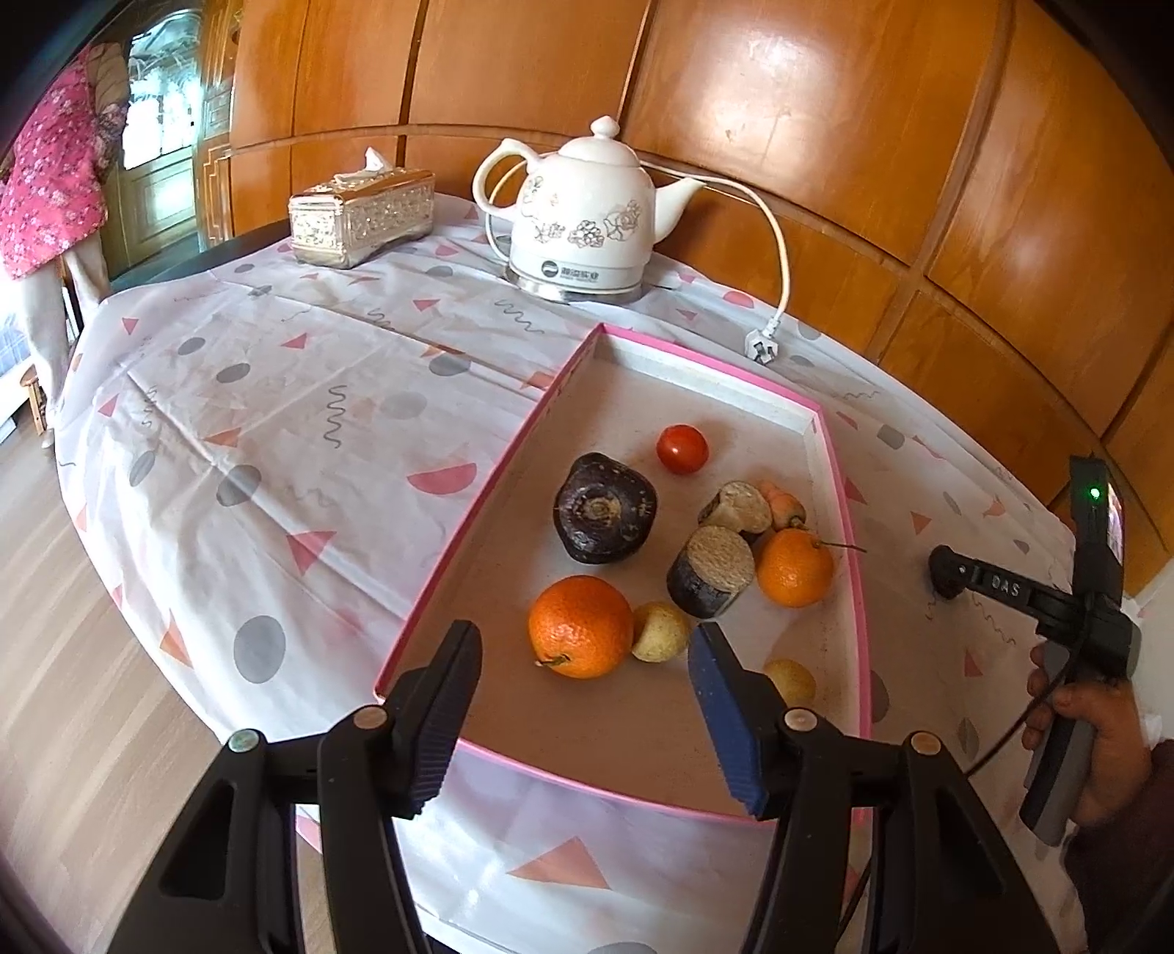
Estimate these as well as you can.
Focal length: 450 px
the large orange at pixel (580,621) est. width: 0.037m
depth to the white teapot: 0.346m
